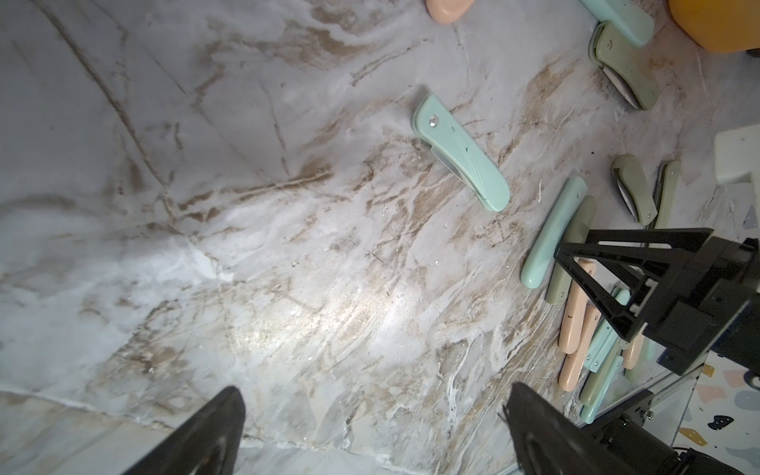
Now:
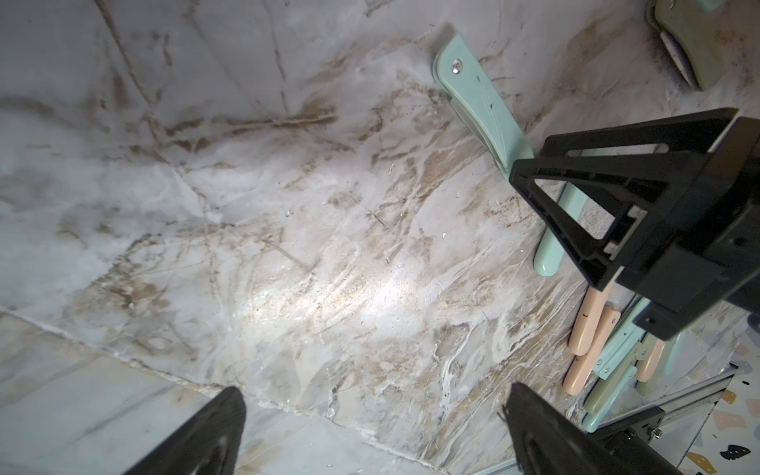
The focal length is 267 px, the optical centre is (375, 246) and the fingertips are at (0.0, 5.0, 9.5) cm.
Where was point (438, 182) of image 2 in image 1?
[428, 217]
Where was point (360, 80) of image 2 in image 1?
[351, 139]
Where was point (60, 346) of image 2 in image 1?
[83, 420]
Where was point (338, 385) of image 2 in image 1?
[351, 416]
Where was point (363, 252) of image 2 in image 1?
[365, 288]
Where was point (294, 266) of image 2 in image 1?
[303, 311]
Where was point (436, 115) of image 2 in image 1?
[420, 159]
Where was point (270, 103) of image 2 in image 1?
[272, 170]
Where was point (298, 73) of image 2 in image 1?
[296, 141]
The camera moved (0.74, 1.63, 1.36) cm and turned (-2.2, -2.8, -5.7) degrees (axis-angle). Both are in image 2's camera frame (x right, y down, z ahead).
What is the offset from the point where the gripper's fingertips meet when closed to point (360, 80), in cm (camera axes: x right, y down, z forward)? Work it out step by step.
Match in image 1: (351, 139)
Lens distortion: small
Corrected for the turn = (351, 139) rotated by (2.2, 2.8, 5.7) degrees = (375, 126)
Disparity in y = 126 - 80 = 46 px
Pixels from centre = 126 - 246 = -120 px
Depth = (focal length * move down - pixels from centre * move ahead) / disparity = (267 * 1.63 - (-120) * 1.36) / 46 = (435.21 - (-163.2)) / 46 = 598.41 / 46 = 13.0 cm
Right of the camera ~ -0.7 cm
Down from the camera ~ -7.6 cm
Offset = (right, down, depth) - fingertips = (-0.7, -7.6, 13.0) - (0.0, 5.0, 9.5) = (-0.7, -12.6, 3.5) cm
Between the fingers? no
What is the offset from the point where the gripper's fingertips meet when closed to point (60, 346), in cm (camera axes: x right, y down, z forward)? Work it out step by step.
Match in image 1: (83, 420)
Lens distortion: small
Corrected for the turn = (83, 420) rotated by (2.2, 2.8, 5.7) degrees = (102, 371)
Disparity in x = 102 - 60 = 42 px
Pixels from centre = 102 - 375 = -273 px
Depth = (focal length * move right - pixels from centre * move ahead) / disparity = (267 * 0.74 - (-273) * 1.36) / 42 = (197.58 - (-371.28)) / 42 = 568.86 / 42 = 13.5 cm
Right of the camera ~ -16.0 cm
Down from the camera ~ 4.7 cm
Offset = (right, down, depth) - fingertips = (-16.0, 4.7, 13.5) - (0.0, 5.0, 9.5) = (-16.0, -0.3, 4.0) cm
Between the fingers? no
